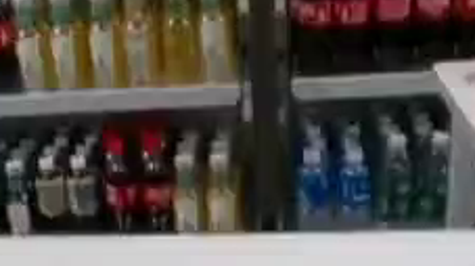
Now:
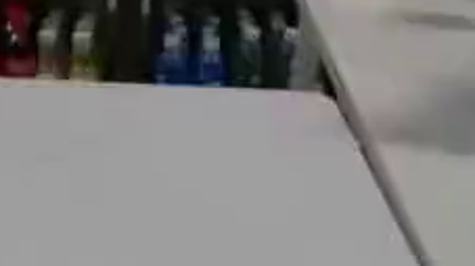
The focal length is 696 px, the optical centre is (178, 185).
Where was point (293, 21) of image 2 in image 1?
[443, 125]
